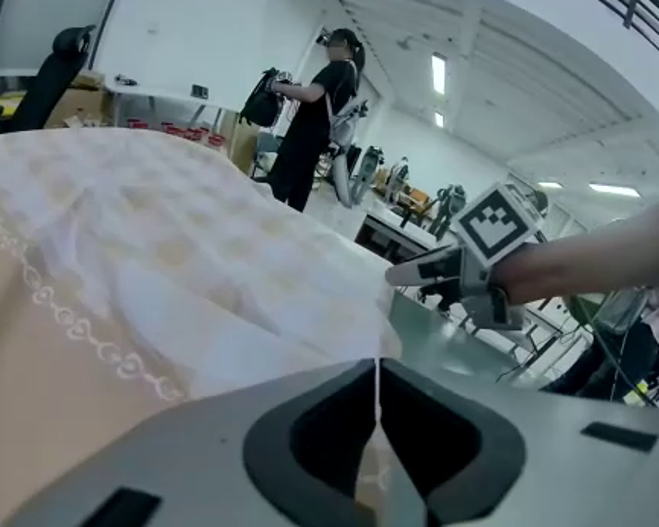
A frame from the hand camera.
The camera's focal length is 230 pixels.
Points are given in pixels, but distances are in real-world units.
Going straight from the spot at pixel <200, 79> to the spot at pixel <440, 60> covers 9 feet.
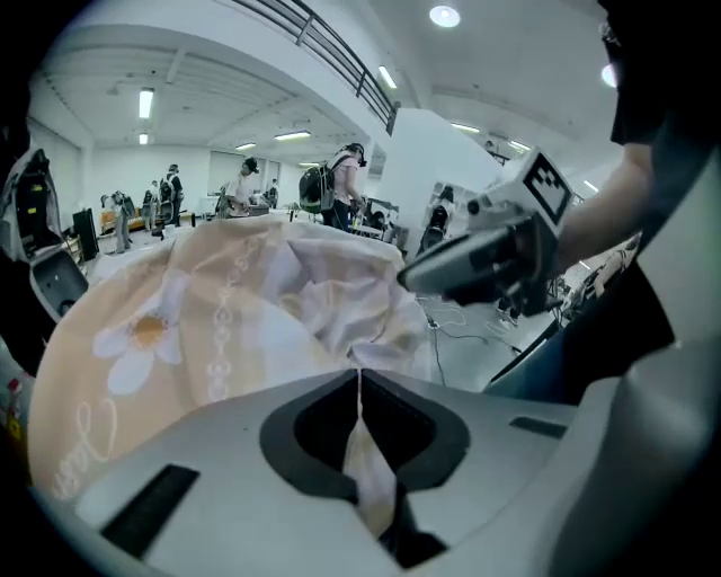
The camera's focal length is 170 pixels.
Going straight from the spot at pixel <392, 234> to the spot at pixel <317, 197> covers 9 feet.
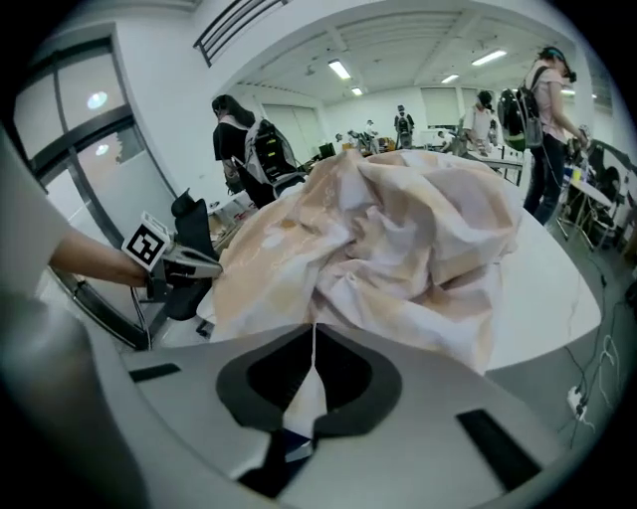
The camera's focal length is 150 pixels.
Going straight from the spot at pixel <224, 176> to the spot at pixel <299, 132> covers 11 feet.
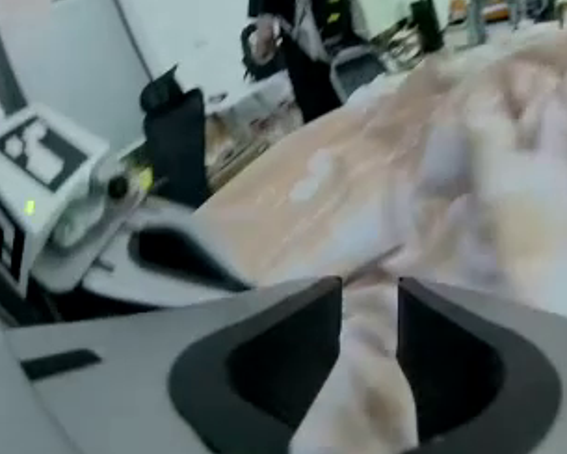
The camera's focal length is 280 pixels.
Going straight from the spot at pixel <424, 15> to the spot at pixel <160, 173> covers 17 feet.
